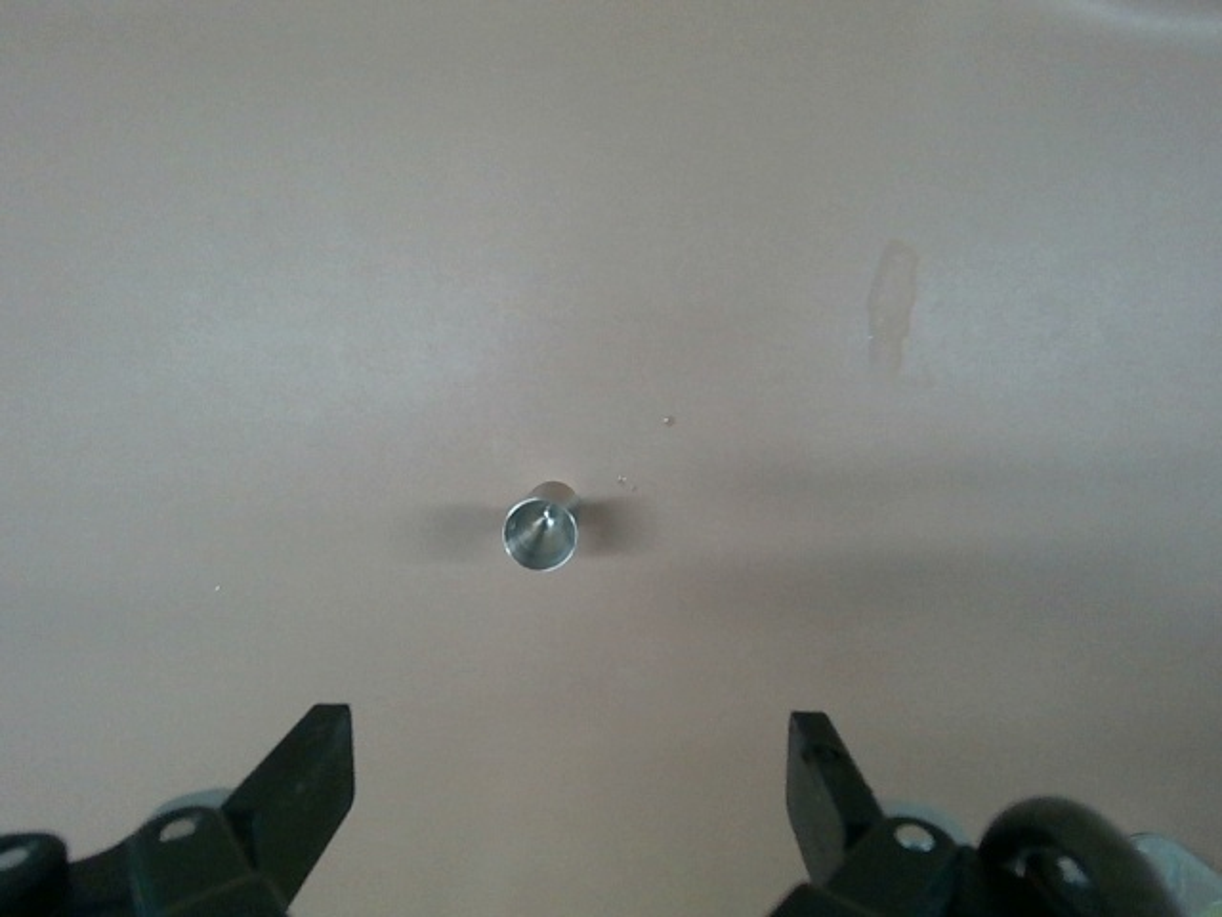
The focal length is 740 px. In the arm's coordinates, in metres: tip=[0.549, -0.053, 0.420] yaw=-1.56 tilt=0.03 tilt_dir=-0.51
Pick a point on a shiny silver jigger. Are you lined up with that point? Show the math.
Shiny silver jigger: pixel (541, 526)
Where the gripper would land: (596, 511)
Offset right in the image ≈ -0.039 m
Offset up in the image ≈ -0.003 m
Image right, in the arm's axes = (cos(yaw), sin(yaw)) = (cos(-1.56), sin(-1.56)) = (0.011, -1.000)
Image up, in the arm's axes = (-sin(yaw), cos(yaw)) = (1.000, 0.011)
Move = offset right * image right + offset up * image up = -0.039 * (0.011, -1.000) + (-0.003) * (1.000, 0.011) = (-0.003, 0.039) m
Target = tip + move = (0.549, -0.053) + (-0.003, 0.039) = (0.546, -0.014) m
Distance to move = sqrt((-0.003)^2 + 0.039^2) = 0.039 m
Lined up (within 0.02 m)? 0.039 >= 0.02, so no
